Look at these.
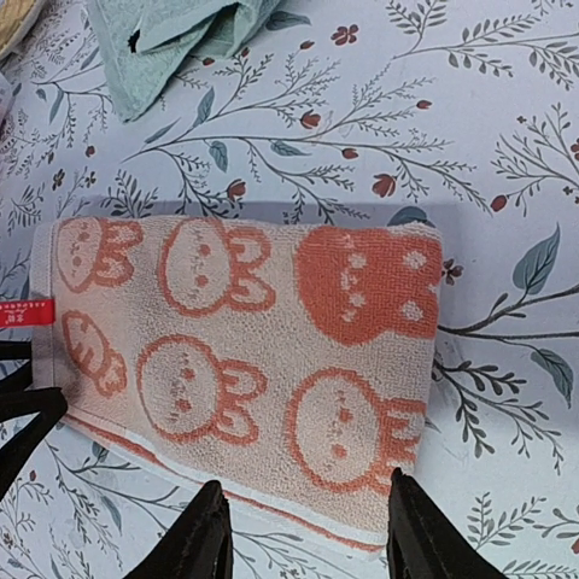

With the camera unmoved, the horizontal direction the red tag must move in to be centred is right.
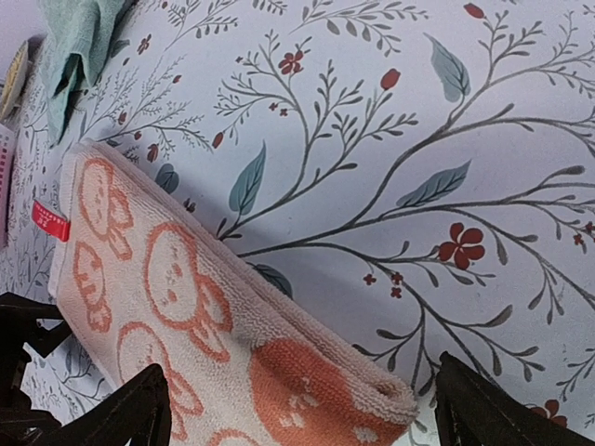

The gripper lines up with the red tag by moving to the left.
